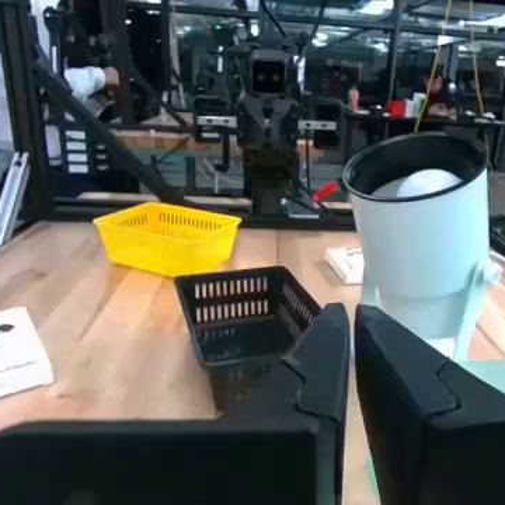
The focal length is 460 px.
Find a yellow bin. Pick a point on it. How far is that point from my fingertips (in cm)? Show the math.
Where the fingertips would meet: at (361, 331), depth ≈ 10.9 cm
Yellow bin: at (167, 239), depth ≈ 52.5 cm
Ahead = object depth - fingertip depth = 52.5 - 10.9 = 41.6 cm
Right of the fingertips ≈ -18.2 cm
Down from the fingertips ≈ -3.5 cm
Straight-line distance = √(ahead² + right² + down²) = √(41.6² + (-18.2)² + (-3.5)²) = 45.5 cm
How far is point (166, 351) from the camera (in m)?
0.408
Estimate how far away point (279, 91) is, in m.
0.562
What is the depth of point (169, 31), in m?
3.251
